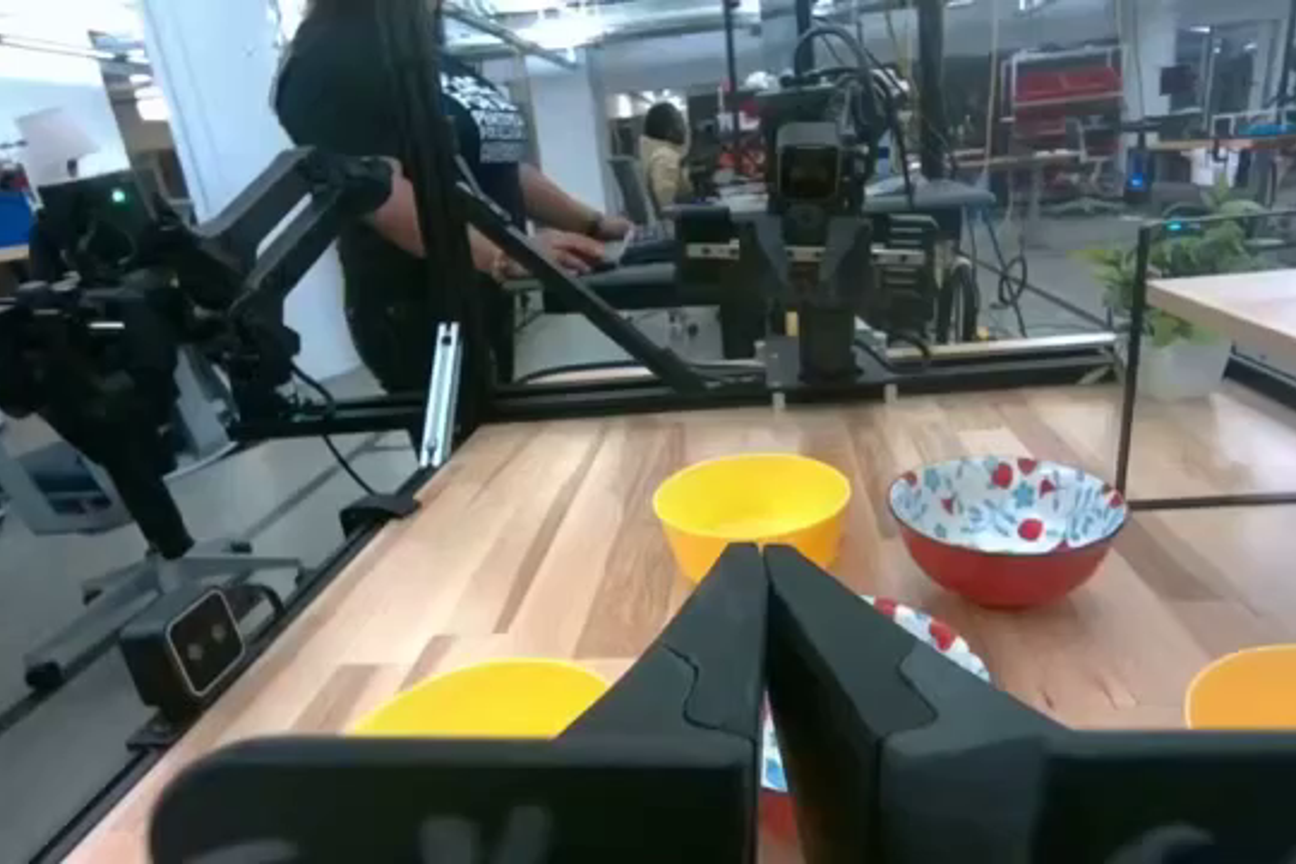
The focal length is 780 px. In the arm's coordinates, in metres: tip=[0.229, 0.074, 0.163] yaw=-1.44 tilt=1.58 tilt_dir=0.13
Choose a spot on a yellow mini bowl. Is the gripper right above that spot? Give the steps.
Yellow mini bowl: pixel (1275, 685)
Where the gripper would land: below the image
Error right in the image ≈ 0.206 m
Error up in the image ≈ 0.144 m
Image right, in the arm's axes = (cos(yaw), sin(yaw)) = (cos(-1.44), sin(-1.44)) = (0.130, -0.991)
Image up, in the arm's axes = (-sin(yaw), cos(yaw)) = (0.991, 0.130)
Move = error right · image right + error up · image up = 0.206 · (0.130, -0.991) + 0.144 · (0.991, 0.130) = (0.169, -0.185) m
Goal = tip + move = (0.229, 0.074) + (0.169, -0.185) = (0.398, -0.111) m
Distance to move = √(0.169² + (-0.185)²) = 0.251 m
Lined up (within 0.02 m)? 0.251 ≥ 0.02, so no
